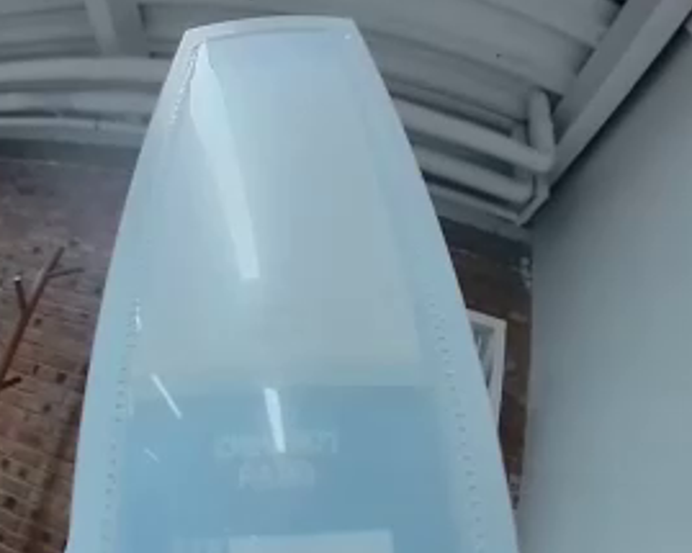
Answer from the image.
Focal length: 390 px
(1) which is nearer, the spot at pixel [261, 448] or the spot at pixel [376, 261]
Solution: spot at pixel [261, 448]
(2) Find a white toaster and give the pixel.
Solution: White toaster not found.
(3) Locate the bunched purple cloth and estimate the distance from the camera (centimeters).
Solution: No bunched purple cloth in this image.
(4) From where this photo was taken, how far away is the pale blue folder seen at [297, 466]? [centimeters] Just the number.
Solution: 6.5
